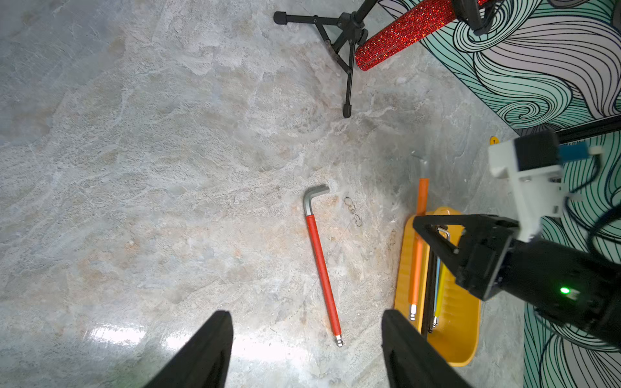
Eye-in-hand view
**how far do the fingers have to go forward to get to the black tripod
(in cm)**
34.3 cm

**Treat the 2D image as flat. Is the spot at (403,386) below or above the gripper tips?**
Below

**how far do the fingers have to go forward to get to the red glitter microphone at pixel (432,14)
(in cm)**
27.8 cm

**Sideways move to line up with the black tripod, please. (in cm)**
Right by 6.6 cm

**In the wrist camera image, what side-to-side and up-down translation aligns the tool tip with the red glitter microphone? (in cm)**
Right by 15.8 cm, then up by 15.7 cm

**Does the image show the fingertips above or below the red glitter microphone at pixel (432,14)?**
Below

